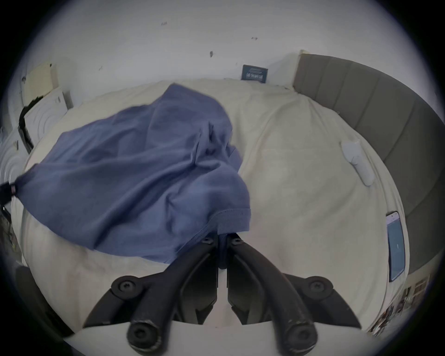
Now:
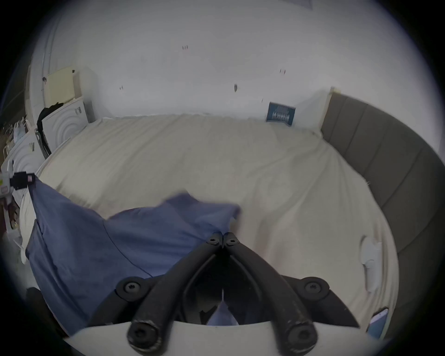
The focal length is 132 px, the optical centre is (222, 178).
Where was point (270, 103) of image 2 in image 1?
[244, 66]
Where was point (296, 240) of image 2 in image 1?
[275, 128]
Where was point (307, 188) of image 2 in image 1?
[279, 106]
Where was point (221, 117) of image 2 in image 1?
[199, 78]
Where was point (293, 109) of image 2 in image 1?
[266, 70]
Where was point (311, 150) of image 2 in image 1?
[282, 93]
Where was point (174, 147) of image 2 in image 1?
[159, 94]
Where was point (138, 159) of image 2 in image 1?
[126, 105]
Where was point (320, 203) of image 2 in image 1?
[293, 114]
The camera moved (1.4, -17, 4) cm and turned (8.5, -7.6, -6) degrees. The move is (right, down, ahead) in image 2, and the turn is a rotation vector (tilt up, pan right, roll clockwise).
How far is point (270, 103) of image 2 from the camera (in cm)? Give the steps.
Same point in image 1: (244, 66)
Lens distortion: too large to triangulate
Depth by eye ≈ 71.7 cm
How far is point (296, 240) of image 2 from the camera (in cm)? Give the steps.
Same point in image 1: (275, 128)
Lens distortion: too large to triangulate
Depth by eye ≈ 20.3 cm
